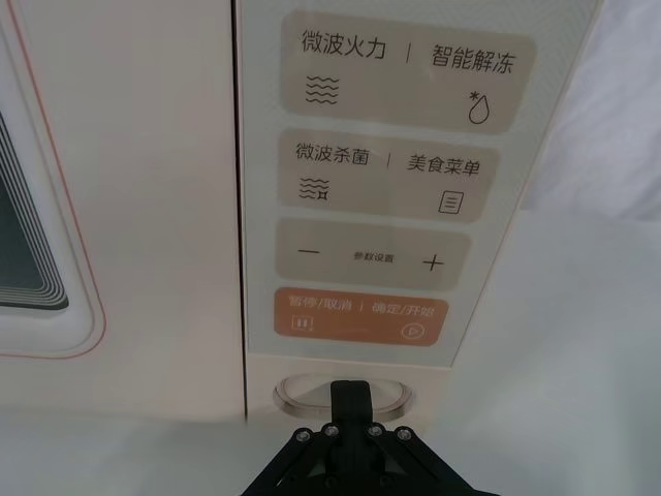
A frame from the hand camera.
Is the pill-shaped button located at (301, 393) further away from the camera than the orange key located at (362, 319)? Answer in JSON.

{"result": true}

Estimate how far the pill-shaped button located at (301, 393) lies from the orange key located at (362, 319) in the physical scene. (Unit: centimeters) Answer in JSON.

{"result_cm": 4.8}

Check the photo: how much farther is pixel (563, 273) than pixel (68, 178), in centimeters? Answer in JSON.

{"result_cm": 21.9}

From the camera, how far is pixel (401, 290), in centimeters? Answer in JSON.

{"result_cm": 13.1}

